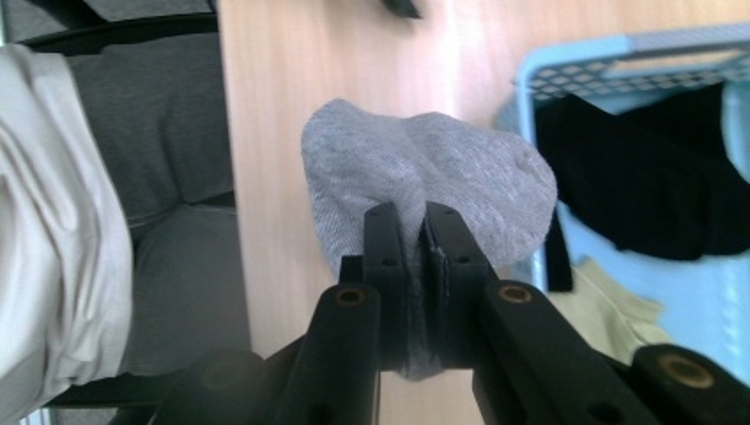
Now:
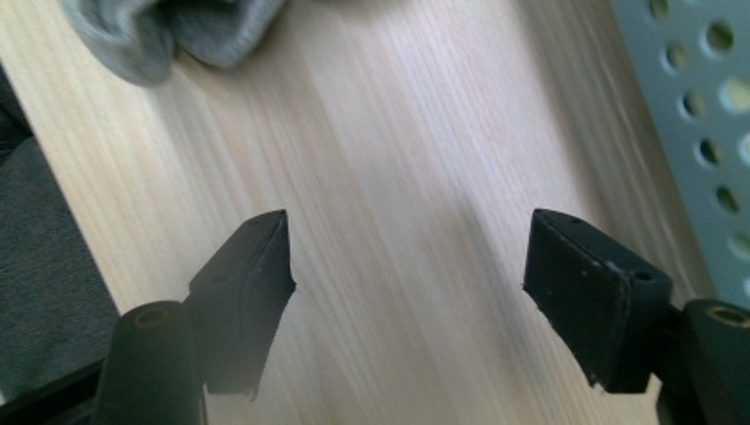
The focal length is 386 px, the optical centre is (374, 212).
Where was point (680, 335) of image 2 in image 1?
on the gripper
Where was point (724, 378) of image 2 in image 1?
on the gripper
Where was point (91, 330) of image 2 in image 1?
[192, 342]
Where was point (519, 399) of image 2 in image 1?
out of view
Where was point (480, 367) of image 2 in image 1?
out of view
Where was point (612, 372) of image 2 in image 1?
on the gripper
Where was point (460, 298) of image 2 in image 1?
[413, 403]
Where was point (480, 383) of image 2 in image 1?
out of view
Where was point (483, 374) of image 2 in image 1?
out of view
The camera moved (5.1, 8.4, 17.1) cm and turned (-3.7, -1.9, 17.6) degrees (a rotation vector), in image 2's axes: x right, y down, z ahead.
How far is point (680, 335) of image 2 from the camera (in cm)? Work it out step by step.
Match in image 1: it moves with the camera, so can't triangulate
Depth: about 6.4 cm
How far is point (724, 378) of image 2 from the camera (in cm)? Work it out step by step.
Match in image 1: it moves with the camera, so can't triangulate
Depth: about 5.2 cm
